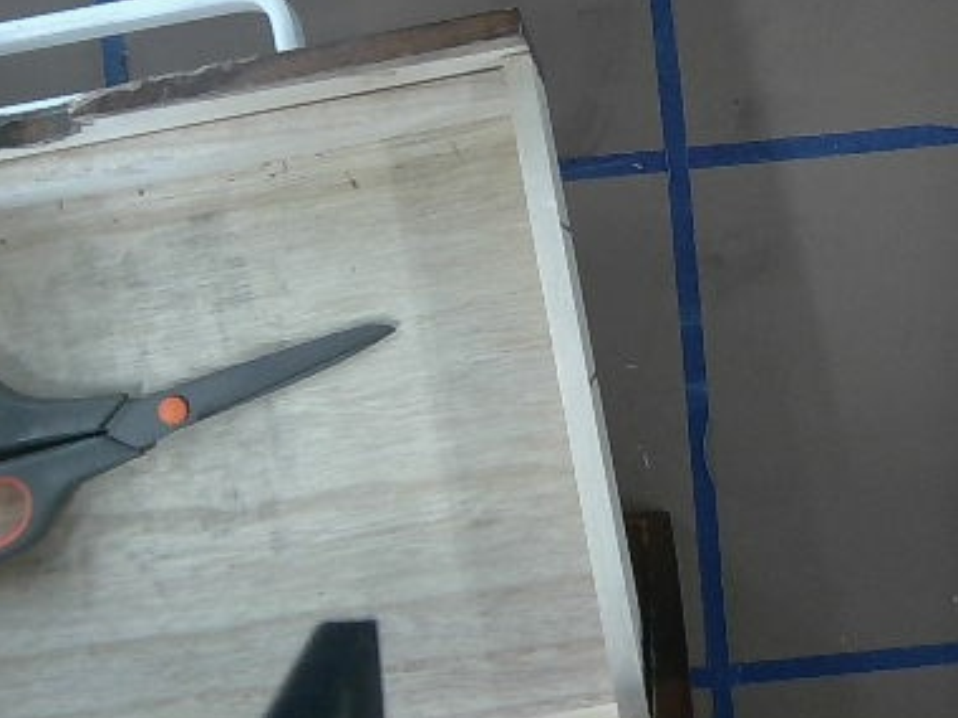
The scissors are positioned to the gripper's left.
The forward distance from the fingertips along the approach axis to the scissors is 24.2 cm.
